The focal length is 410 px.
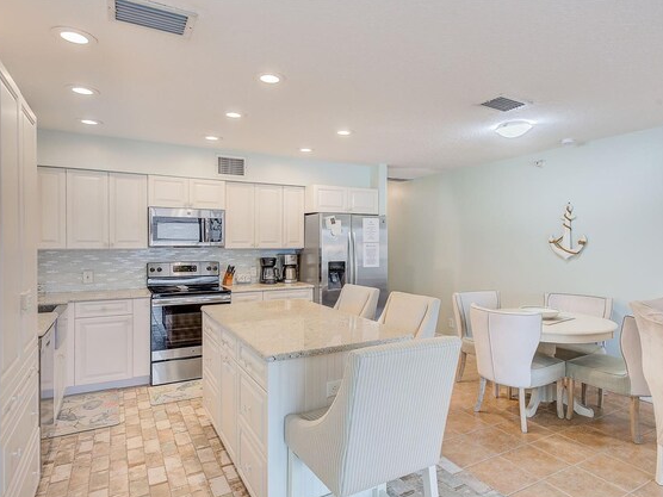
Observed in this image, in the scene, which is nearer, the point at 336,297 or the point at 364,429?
the point at 364,429

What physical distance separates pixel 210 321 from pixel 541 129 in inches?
129

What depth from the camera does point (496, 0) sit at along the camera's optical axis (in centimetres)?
173

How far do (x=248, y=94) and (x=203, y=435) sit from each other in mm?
2494

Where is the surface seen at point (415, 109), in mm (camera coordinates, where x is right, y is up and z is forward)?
(657, 1085, 3136)

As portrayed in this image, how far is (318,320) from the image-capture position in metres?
2.63

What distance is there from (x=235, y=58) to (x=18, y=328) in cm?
173

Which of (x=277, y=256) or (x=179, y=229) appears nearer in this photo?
(x=179, y=229)

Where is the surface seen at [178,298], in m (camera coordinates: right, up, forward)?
(-1.52, -0.50, 4.10)

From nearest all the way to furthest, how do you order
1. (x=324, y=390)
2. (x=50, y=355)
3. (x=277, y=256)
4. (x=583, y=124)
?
(x=324, y=390)
(x=50, y=355)
(x=583, y=124)
(x=277, y=256)

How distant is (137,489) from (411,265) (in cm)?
498

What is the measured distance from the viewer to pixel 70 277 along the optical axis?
13.9 feet

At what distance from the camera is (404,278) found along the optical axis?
675cm

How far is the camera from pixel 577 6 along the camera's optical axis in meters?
1.75

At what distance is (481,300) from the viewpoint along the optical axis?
427 centimetres

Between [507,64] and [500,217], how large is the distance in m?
3.03

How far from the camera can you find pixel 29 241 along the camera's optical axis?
2.03 m

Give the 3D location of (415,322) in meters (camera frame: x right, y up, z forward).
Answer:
(0.59, -0.52, 2.82)

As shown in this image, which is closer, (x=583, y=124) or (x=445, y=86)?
(x=445, y=86)

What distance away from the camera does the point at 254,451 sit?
6.75ft

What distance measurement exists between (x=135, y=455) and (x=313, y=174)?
140 inches

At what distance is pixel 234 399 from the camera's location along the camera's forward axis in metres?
2.38

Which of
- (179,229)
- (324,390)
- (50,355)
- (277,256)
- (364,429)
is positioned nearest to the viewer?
(364,429)
